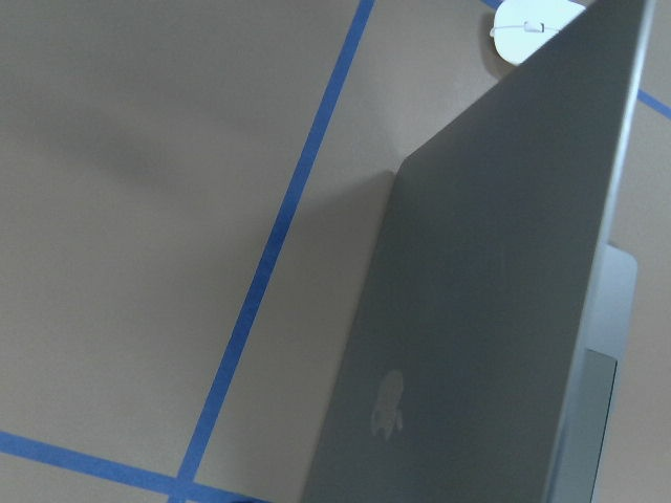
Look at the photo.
How far does point <291, 17> lie from the point of view of this shot, in m? Just the number.

0.329

Which object has the greater depth, point <509, 46> or point <100, 443>?

point <509, 46>

From the camera's point of view, is point <399, 52> or point <7, 172> farther away?

point <399, 52>

What's the depth to point <436, 353>, in m? Just the number.

0.200

More than 0.47m between the camera and point <173, 235>?

No

how far is point <173, 235> from point <436, 353> in real life
In m, please. Just the number.

0.175

Between point <291, 17> and point <399, 52>, how far is it, in m? Just the number.

0.080

